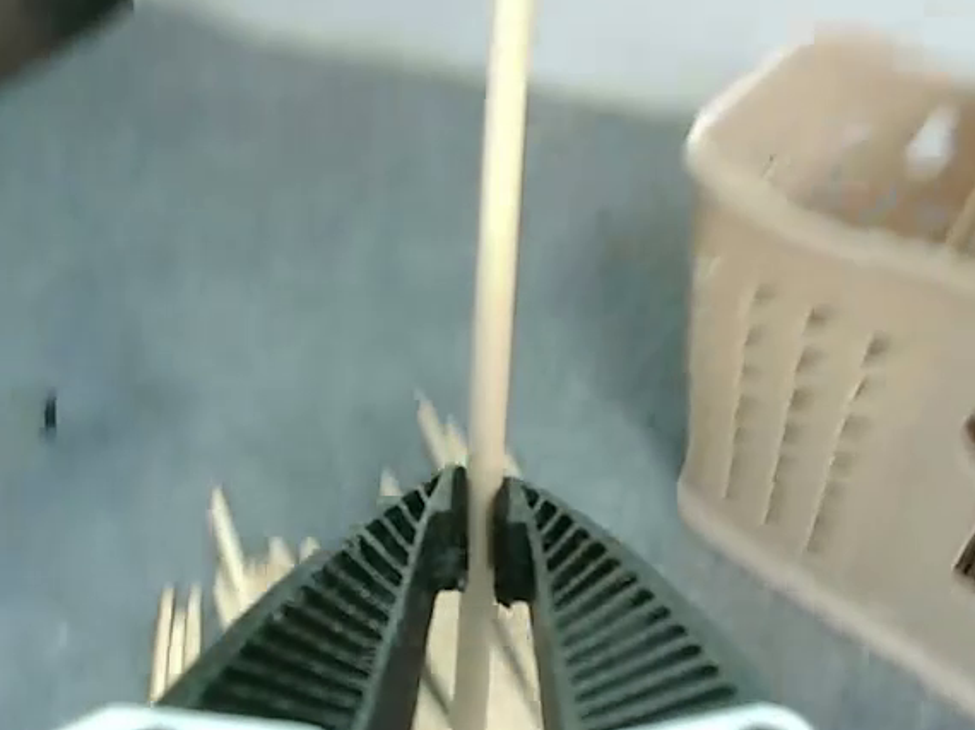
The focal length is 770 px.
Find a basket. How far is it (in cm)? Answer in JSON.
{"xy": [873, 464], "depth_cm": 20.3}
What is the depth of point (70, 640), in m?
0.287
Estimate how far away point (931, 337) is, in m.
0.162
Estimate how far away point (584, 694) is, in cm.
8.2
